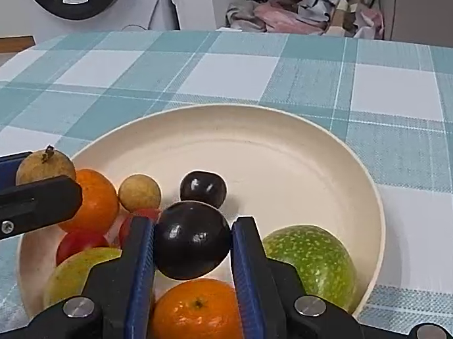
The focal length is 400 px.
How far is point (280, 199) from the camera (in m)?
0.231
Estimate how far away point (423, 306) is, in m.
0.162
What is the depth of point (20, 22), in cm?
160.0
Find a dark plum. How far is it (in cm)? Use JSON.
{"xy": [190, 248], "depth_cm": 11.3}
